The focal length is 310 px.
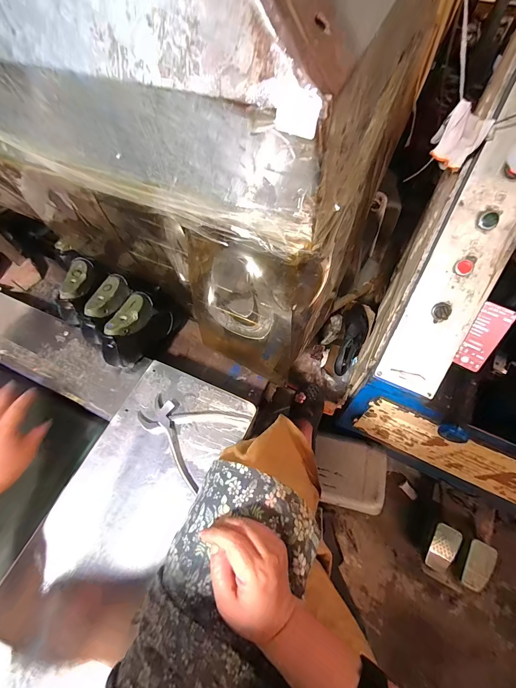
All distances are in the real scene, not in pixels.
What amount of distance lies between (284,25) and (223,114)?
0.228ft

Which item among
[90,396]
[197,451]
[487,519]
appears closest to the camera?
[197,451]

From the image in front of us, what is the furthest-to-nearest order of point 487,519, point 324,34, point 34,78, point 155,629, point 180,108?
1. point 487,519
2. point 155,629
3. point 34,78
4. point 180,108
5. point 324,34

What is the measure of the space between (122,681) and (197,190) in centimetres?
55.2

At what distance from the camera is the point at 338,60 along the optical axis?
0.751 ft

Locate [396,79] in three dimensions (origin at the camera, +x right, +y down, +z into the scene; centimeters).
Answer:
(19.0, -36.2, 43.0)

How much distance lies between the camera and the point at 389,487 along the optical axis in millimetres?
1185

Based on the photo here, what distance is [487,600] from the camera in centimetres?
102.9

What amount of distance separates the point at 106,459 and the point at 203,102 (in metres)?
0.51

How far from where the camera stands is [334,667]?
0.30 m

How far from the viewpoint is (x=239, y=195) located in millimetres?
326

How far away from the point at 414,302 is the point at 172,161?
0.54 metres

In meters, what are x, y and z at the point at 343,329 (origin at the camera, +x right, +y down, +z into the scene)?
(0.273, -0.047, 1.009)

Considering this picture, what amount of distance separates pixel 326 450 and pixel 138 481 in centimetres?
71.2

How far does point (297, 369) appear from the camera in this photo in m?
1.04

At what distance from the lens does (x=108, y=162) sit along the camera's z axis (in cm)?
36.6

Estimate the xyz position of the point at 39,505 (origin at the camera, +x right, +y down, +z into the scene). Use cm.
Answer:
(-36.2, 26.7, 52.3)

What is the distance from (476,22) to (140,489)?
7.237ft

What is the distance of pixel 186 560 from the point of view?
368 mm

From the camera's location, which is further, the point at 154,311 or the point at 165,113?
the point at 154,311

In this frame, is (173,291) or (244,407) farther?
(173,291)

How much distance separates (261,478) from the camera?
40.6 centimetres

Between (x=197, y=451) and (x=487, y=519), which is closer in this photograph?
(x=197, y=451)
